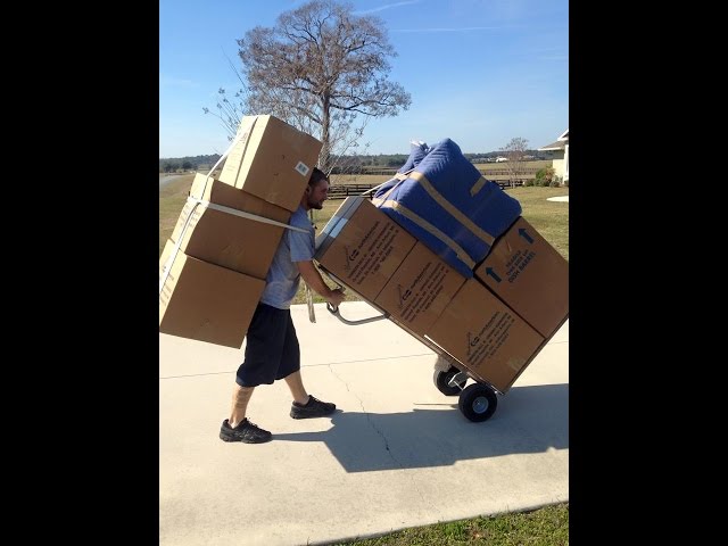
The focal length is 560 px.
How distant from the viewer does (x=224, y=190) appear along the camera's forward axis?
2.86 meters

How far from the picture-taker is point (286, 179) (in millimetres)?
2928

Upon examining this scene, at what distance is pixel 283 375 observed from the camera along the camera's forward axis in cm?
359

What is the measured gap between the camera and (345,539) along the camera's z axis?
253cm

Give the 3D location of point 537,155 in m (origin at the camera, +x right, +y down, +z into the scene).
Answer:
(13.28, -9.01, 42.69)

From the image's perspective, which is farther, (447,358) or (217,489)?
(447,358)

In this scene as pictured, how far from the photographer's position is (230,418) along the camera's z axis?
3428 millimetres

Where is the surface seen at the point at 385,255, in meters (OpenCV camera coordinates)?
(0.12, -0.10, 3.11)

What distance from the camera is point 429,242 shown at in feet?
10.2

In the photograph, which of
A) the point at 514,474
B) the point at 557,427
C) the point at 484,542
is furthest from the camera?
the point at 557,427

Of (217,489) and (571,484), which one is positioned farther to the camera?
(217,489)

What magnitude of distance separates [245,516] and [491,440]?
156 cm

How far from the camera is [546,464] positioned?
3.17 meters

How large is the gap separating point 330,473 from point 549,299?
5.55 ft

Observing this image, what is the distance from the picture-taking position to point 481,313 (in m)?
3.37

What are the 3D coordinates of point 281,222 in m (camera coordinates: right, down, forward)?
(-0.44, -0.27, 3.00)

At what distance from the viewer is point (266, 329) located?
323 cm

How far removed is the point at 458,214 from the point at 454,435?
1.39m

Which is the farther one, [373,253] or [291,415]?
[291,415]

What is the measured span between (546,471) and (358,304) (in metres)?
3.72

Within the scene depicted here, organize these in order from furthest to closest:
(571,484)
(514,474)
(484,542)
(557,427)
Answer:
(557,427), (514,474), (484,542), (571,484)

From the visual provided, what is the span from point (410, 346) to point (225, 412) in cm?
189

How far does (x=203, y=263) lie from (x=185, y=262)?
0.27 ft
